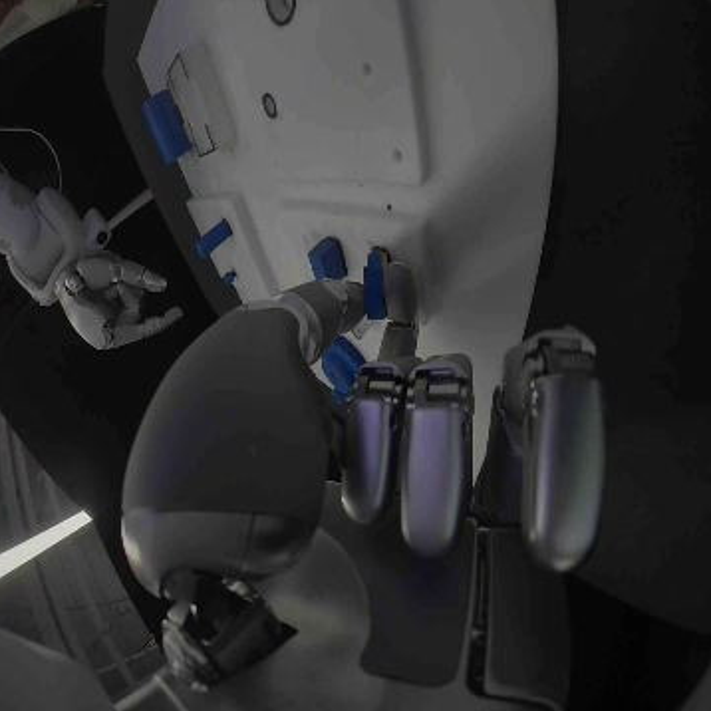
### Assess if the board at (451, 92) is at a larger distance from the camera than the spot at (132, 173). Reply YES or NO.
NO

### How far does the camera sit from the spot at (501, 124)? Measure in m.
Approximately 0.075 m.

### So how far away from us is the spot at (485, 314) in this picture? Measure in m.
Depth: 0.132 m.

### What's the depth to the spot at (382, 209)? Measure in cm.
Its depth is about 13.4 cm.

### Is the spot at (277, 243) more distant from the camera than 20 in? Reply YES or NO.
NO

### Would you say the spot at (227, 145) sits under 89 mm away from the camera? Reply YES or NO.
NO

